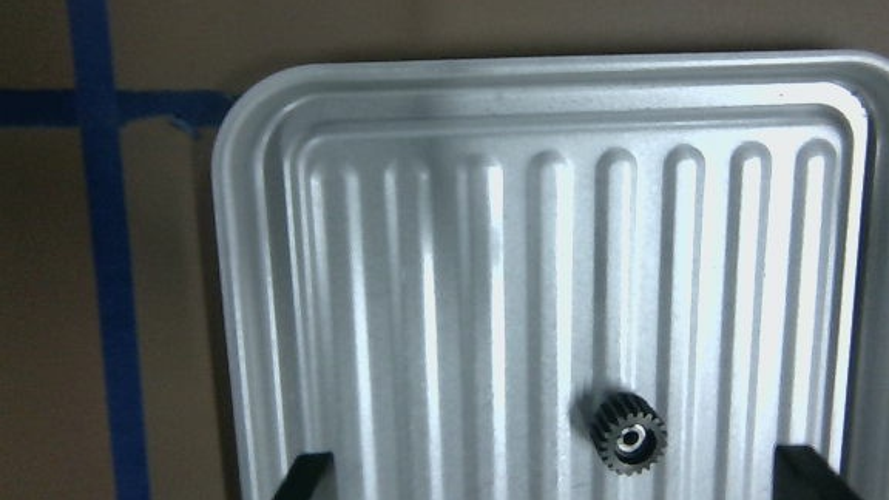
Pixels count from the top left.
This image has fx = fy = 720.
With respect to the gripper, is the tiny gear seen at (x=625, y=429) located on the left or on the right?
Right
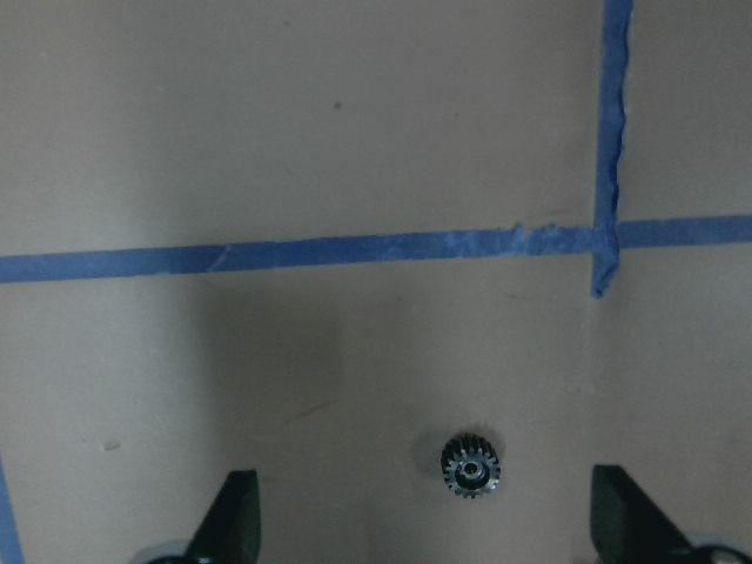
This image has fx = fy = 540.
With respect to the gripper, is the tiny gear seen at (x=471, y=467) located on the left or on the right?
Right
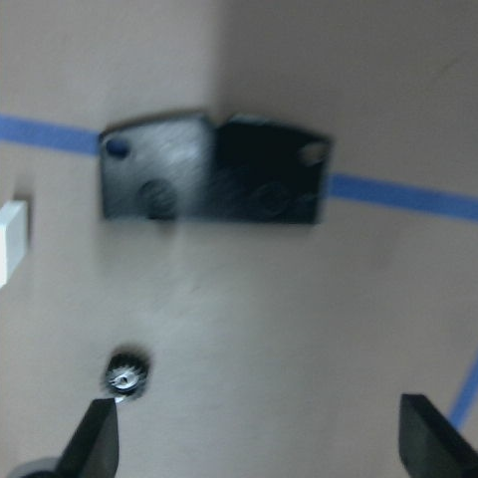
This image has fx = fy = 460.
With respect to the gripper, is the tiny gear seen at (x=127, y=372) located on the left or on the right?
Left
